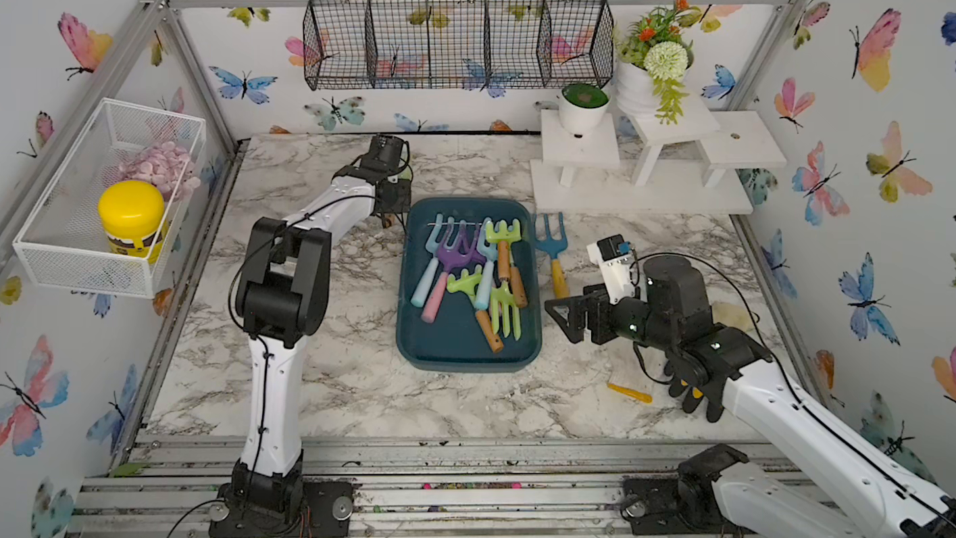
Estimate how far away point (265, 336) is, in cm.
60.0
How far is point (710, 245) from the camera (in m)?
1.052
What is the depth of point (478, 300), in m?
0.922
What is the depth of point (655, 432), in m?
0.828
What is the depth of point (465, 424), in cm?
83.7
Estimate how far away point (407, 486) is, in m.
0.783
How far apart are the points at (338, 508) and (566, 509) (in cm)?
34.0
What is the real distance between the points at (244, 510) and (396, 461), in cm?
23.5
